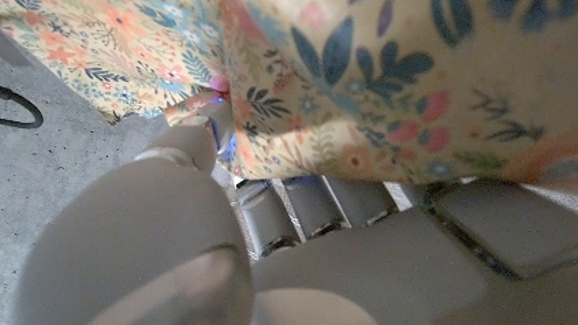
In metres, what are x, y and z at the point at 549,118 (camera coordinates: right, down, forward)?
(0.053, -0.008, 0.061)

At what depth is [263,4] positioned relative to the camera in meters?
0.06

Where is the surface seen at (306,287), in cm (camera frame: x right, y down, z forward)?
(0.4, 2.4, 6.5)

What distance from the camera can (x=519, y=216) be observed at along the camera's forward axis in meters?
0.06

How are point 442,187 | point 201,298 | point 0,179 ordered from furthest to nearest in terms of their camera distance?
point 0,179 → point 442,187 → point 201,298

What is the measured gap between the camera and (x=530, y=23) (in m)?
0.05

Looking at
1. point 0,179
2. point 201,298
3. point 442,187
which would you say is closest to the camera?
point 201,298

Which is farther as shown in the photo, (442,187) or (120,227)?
(442,187)

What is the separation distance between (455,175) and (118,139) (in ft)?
2.98

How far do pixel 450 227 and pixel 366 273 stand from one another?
0.075 ft

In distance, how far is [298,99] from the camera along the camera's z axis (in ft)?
0.26

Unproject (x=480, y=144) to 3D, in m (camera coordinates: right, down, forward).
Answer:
(0.043, -0.004, 0.067)

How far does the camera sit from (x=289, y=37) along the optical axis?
0.07 meters

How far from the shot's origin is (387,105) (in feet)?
0.22

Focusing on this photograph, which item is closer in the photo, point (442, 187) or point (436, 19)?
point (436, 19)

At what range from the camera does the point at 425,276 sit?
2.39 inches

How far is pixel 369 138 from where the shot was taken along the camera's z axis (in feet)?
0.25

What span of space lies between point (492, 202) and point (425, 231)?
0.053 ft

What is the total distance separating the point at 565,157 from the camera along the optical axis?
0.07 m

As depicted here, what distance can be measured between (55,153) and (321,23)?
0.91m

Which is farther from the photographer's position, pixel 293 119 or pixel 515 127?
pixel 293 119

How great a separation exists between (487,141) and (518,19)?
0.95 inches
